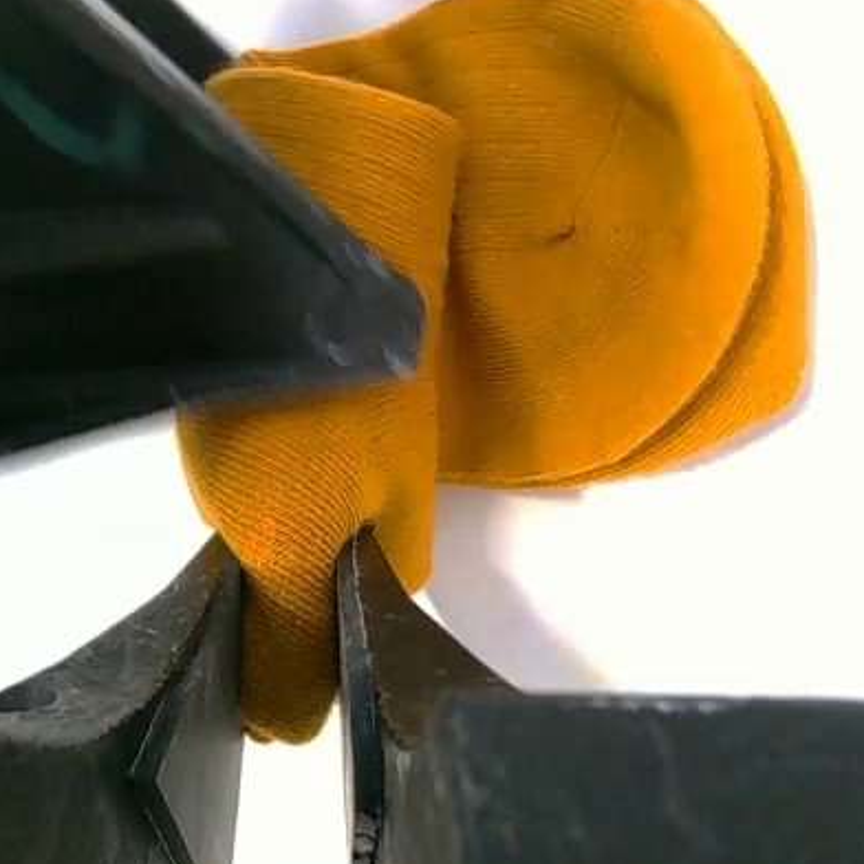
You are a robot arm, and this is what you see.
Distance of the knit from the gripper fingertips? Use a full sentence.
Right now, the knit is 3.1in from the gripper tips.
